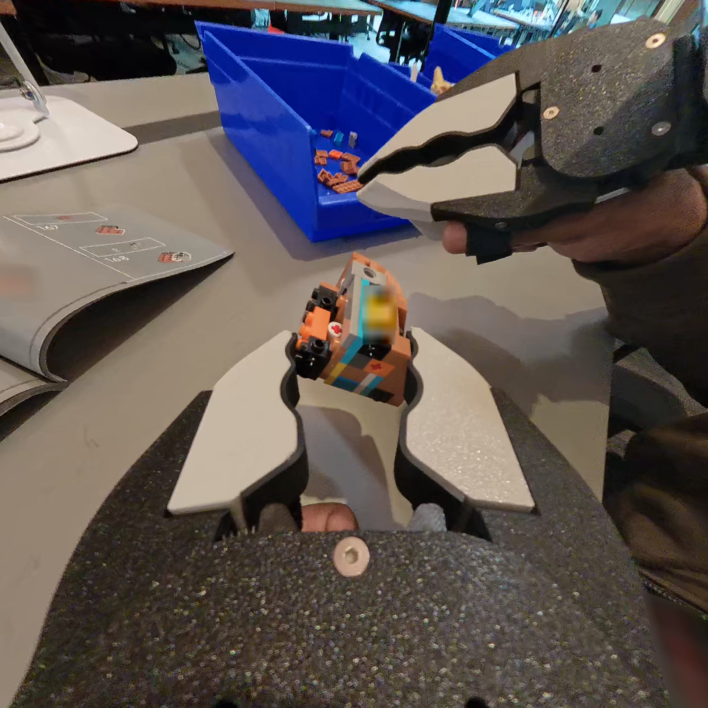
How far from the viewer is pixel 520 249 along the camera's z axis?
0.674 feet

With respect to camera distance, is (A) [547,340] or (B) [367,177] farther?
(A) [547,340]

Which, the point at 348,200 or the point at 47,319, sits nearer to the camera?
the point at 47,319

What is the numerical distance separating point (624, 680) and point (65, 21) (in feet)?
6.926

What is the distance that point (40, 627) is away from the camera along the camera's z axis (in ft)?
0.399

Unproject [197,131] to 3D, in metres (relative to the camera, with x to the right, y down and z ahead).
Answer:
(-0.211, -0.299, 0.400)

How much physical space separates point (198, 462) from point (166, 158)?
420 millimetres

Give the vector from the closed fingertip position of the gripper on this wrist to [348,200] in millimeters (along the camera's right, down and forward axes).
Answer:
(-4, -129, 124)

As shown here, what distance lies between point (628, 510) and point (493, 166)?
0.263 metres

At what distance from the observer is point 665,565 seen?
18.4 centimetres

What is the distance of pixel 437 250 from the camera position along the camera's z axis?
1.130 feet

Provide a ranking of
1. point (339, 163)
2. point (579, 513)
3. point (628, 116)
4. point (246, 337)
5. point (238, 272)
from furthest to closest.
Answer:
point (339, 163) > point (238, 272) > point (246, 337) > point (628, 116) > point (579, 513)

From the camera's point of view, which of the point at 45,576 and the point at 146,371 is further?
the point at 146,371

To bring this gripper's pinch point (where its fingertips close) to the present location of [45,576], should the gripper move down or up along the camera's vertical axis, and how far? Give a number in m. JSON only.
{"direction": "down", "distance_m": 0.107}

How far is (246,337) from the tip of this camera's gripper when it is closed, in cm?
11.3

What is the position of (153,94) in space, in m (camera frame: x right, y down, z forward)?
(-0.298, -0.386, 0.442)

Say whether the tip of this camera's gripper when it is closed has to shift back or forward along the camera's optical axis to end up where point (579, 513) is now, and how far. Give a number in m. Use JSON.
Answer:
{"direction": "back", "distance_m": 0.085}

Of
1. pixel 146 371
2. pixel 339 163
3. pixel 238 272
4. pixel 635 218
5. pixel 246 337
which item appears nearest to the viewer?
pixel 635 218

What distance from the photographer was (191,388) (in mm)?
193

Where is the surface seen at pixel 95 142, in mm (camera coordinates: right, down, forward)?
(-286, -233, 328)

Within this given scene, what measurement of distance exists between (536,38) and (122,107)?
581.9cm

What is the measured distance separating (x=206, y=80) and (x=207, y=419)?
686 mm

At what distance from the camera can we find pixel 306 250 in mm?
297

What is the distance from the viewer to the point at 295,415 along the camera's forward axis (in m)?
0.083

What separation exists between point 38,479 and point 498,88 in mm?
306

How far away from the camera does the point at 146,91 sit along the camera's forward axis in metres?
0.443

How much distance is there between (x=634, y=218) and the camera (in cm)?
15.7
